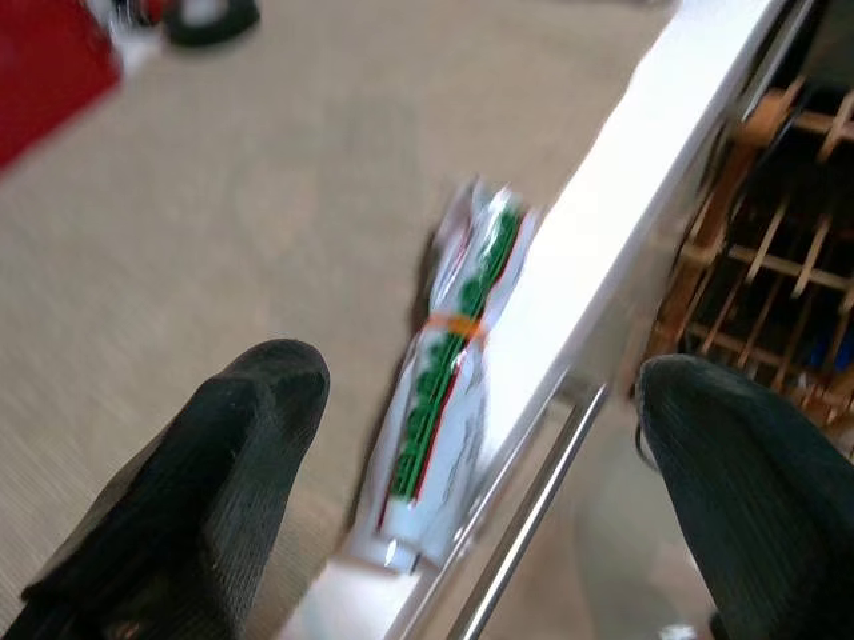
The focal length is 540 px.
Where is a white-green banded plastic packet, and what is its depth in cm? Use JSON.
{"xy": [416, 496], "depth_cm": 19.2}
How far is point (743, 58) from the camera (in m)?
0.342
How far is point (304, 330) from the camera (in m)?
0.247
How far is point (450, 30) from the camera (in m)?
0.364
